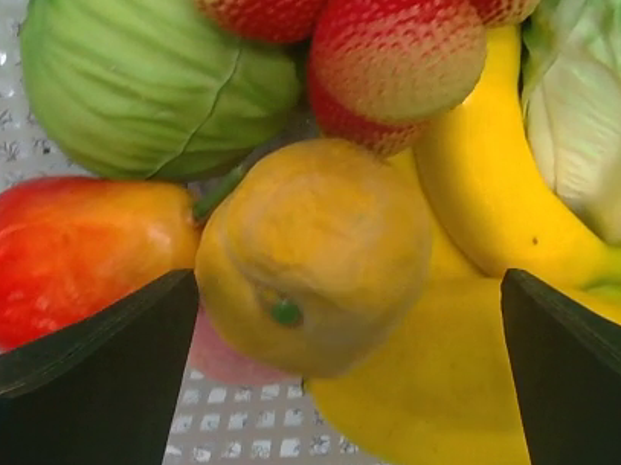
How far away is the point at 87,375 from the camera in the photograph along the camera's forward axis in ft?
0.30

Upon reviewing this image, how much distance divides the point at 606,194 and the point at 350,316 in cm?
10.2

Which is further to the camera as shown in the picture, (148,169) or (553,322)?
(148,169)

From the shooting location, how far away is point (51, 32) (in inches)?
6.39

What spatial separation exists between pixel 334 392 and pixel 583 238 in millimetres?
97

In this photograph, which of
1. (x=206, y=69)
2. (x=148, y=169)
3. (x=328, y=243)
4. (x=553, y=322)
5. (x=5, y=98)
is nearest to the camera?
(x=553, y=322)

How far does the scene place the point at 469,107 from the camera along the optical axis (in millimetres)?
178

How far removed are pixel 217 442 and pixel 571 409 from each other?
14.5cm

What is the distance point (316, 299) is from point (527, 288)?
0.152ft

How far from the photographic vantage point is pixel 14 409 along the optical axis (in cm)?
7.4

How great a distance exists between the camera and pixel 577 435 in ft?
0.32

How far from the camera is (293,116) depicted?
191 millimetres

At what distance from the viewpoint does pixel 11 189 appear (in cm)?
18.9

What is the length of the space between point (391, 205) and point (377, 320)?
0.03m

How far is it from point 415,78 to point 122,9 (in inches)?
3.09

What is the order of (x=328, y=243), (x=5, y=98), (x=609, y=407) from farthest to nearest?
(x=5, y=98), (x=328, y=243), (x=609, y=407)

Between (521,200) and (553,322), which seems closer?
(553,322)

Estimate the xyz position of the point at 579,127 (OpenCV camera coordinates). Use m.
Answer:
(0.082, -0.032, 0.176)

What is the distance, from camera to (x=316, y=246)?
13.5cm

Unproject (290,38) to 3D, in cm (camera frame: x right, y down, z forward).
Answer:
(-0.5, -4.6, 14.1)

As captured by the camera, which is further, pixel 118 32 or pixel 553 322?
pixel 118 32

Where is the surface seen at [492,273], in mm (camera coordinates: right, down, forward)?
(60, 14, 196)

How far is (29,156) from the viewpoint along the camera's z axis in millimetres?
211
